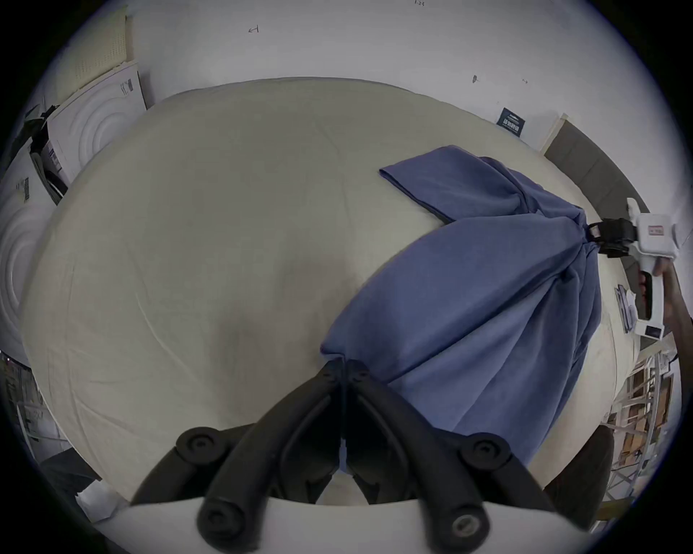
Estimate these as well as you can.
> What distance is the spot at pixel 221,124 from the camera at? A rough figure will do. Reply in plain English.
Relative to the camera, the spot at pixel 221,124 sits at a depth of 0.24 m.
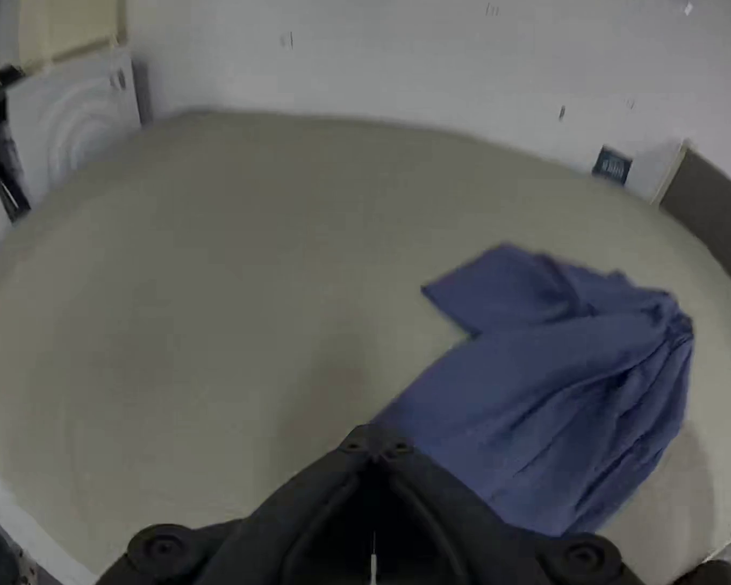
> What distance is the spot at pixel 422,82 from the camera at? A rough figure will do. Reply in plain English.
Relative to the camera, the spot at pixel 422,82 sits at a depth of 0.83 m.
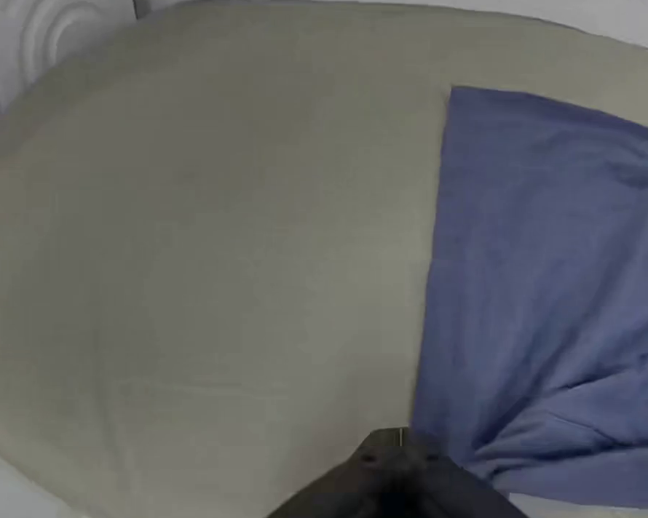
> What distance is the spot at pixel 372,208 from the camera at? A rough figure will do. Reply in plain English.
Relative to the camera, the spot at pixel 372,208 sits at a depth of 0.34 m.
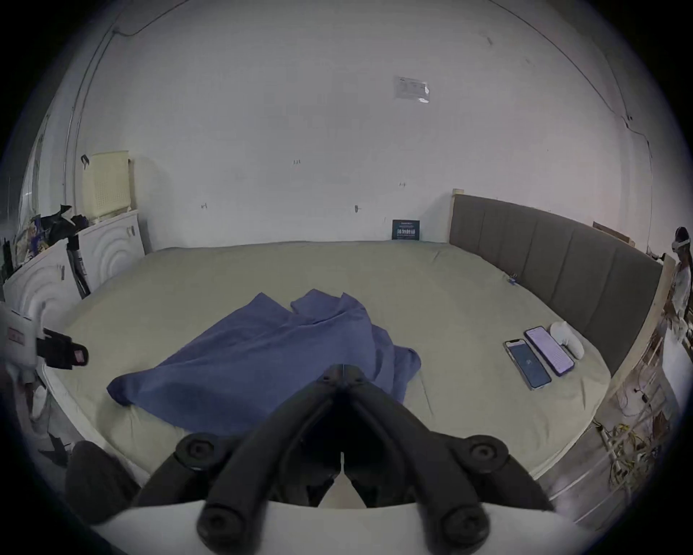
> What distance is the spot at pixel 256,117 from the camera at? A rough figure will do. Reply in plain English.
Relative to the camera, the spot at pixel 256,117 sits at a depth of 0.86 m.
